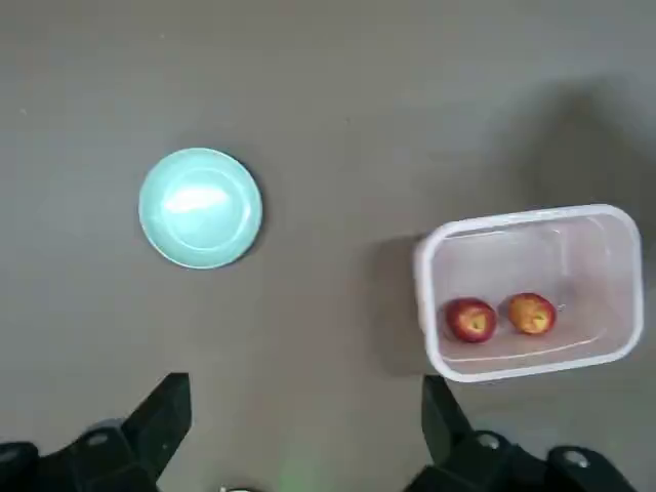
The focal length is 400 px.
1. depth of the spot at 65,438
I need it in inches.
The spot at 65,438 sits 27.7 in from the camera.
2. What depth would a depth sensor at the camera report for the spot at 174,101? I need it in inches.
The camera's distance to the spot at 174,101 comes out to 26.3 in.
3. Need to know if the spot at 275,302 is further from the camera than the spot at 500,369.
yes
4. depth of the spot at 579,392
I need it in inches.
The estimated depth of the spot at 579,392 from the camera is 29.3 in.
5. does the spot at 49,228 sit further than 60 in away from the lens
no
